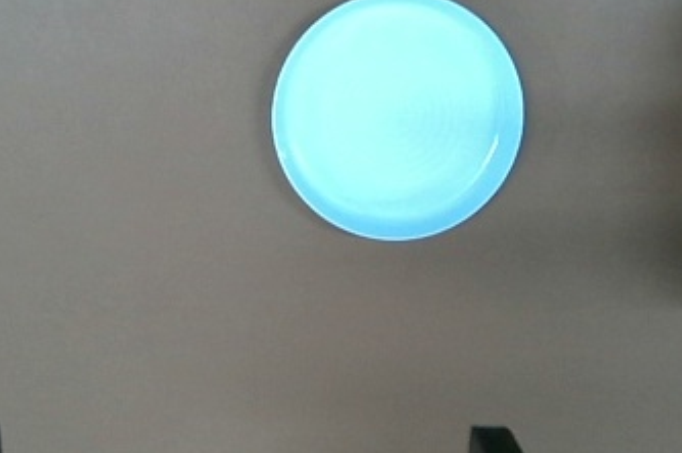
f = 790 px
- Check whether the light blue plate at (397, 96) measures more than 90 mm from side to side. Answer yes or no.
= Yes
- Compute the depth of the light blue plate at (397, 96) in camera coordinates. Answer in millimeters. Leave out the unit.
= 597
